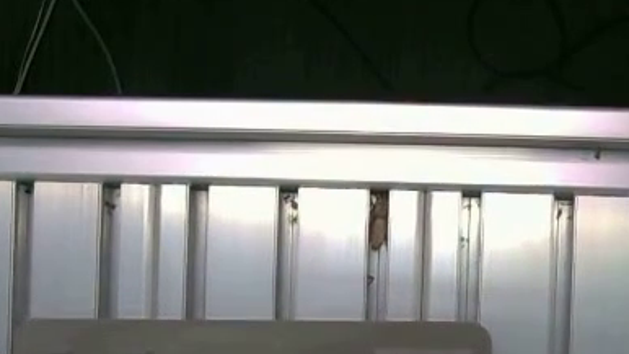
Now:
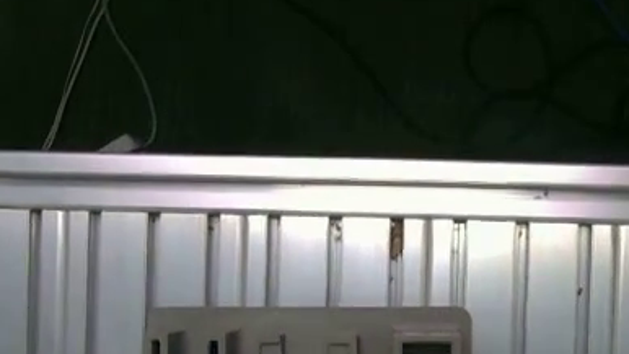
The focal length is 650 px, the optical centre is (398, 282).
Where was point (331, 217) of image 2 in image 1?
[283, 189]
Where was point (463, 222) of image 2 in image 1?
[477, 196]
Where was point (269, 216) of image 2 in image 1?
[192, 186]
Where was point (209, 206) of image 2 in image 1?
[104, 171]
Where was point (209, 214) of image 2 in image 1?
[105, 184]
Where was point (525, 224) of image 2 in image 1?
[568, 198]
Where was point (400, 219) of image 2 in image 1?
[383, 191]
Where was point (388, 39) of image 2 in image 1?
[381, 13]
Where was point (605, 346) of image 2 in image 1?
out of view
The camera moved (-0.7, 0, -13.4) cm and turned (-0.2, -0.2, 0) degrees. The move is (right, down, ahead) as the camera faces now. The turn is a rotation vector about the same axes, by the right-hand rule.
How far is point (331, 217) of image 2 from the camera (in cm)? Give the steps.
Match in image 1: (283, 189)
Lens distortion: small
Corrected for the turn = (283, 189) rotated by (0.2, 0.2, 0) degrees = (285, 187)
Parallax in x = 285 - 331 = -46 px
Pixels from centre = 285 - 398 = -113 px
Depth = (focal length * move right - pixels from centre * move ahead) / parallax = (650 * (-0.7) - (-113) * (-13.4)) / (-46) = (-455 - 1514.2) / (-46) = -1969.2 / (-46) = 42.8 cm
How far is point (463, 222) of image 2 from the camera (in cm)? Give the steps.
Match in image 1: (477, 196)
Lens distortion: small
Corrected for the turn = (477, 196) rotated by (0.2, 0.2, 0) degrees = (479, 194)
Parallax in y = 194 - 222 = -28 px
Pixels from centre = 194 - 282 = -88 px
Depth = (focal length * move down - pixels from centre * move ahead) / parallax = (650 * 0 - (-88) * (-13.4)) / (-28) = (0 - 1179.2) / (-28) = -1179.2 / (-28) = 42.1 cm
